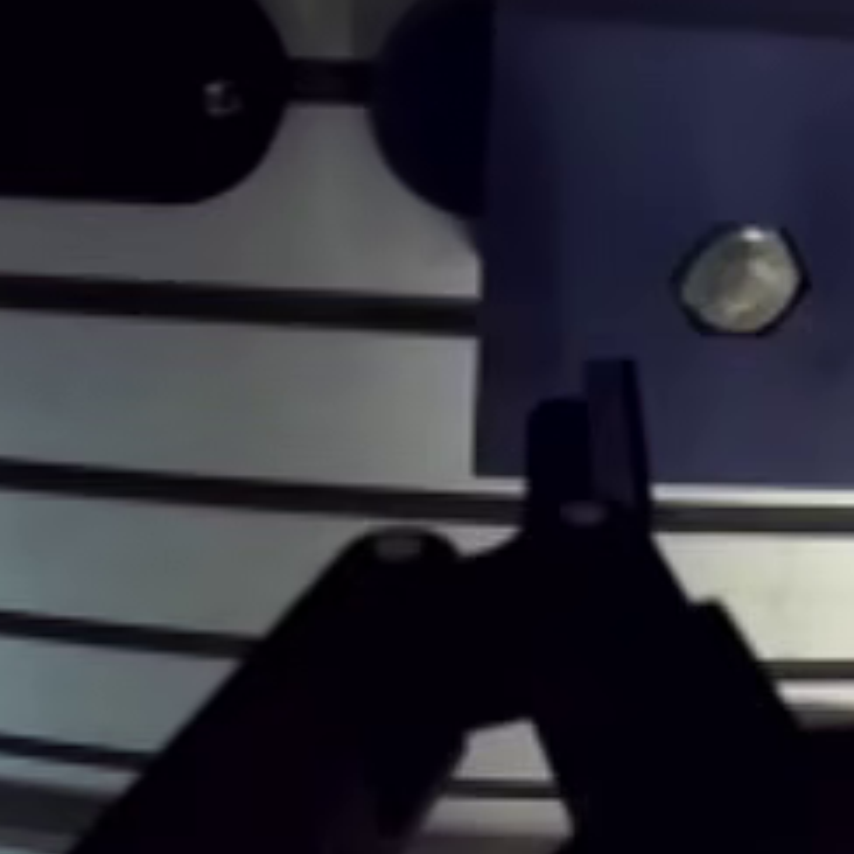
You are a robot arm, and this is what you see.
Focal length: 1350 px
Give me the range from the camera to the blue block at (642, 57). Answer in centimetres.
Approximately 17.6 centimetres

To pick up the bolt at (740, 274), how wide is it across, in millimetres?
Approximately 18 millimetres

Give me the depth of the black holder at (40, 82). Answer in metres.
Approximately 0.237 metres

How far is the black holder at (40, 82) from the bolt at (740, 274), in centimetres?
Approximately 13.5 centimetres

